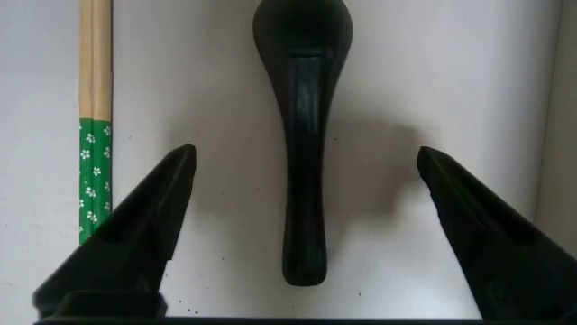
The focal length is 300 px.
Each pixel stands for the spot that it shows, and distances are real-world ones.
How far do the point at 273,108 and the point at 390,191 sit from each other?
0.073 m

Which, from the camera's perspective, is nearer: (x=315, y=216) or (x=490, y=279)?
(x=490, y=279)

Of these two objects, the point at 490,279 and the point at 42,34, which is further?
the point at 42,34

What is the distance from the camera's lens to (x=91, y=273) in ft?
0.220

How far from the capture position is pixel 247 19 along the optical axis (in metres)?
0.149

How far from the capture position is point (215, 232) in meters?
0.154

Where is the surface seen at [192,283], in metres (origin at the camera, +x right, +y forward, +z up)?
(-0.050, 0.156, -0.065)

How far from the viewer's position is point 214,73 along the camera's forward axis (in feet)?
0.492

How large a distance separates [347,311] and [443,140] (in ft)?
0.332

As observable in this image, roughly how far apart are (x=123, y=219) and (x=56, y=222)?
106 millimetres

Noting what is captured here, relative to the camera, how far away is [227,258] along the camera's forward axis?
155 millimetres

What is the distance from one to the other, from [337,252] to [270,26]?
0.114m

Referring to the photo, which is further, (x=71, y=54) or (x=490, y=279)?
(x=71, y=54)

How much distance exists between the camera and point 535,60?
142mm

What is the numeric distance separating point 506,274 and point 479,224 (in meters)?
0.015

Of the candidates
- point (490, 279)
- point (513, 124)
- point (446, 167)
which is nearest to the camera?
point (490, 279)

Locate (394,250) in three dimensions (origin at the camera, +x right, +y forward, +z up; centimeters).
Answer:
(5.5, 15.2, -4.6)

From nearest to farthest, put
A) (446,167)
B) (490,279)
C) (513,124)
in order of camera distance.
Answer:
1. (490,279)
2. (446,167)
3. (513,124)

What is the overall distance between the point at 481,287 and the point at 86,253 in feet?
0.360

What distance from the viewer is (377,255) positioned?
6.00 inches

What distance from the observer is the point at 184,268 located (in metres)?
0.155

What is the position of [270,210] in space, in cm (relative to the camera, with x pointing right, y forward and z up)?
(-0.9, 15.3, -2.6)

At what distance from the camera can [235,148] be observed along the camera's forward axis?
0.152 m
